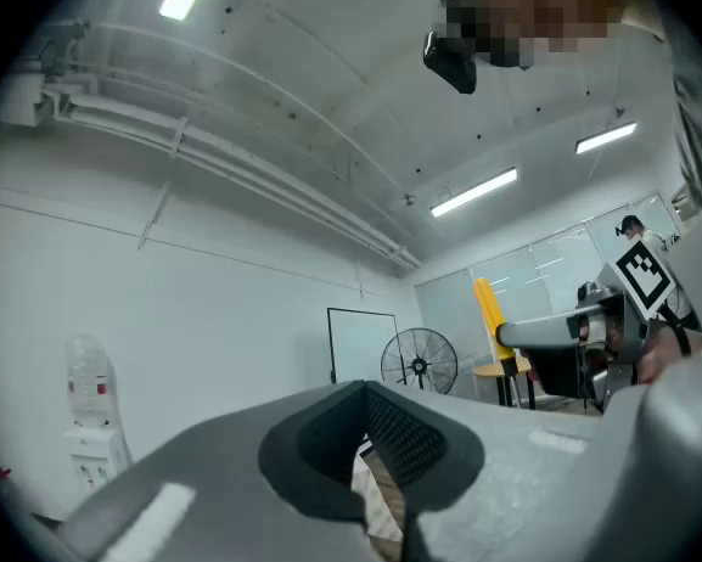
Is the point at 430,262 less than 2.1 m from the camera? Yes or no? no
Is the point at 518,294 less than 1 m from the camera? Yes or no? no
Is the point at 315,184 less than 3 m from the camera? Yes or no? yes
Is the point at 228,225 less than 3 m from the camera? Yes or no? yes
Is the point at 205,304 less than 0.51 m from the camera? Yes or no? no
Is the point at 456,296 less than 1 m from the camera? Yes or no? no
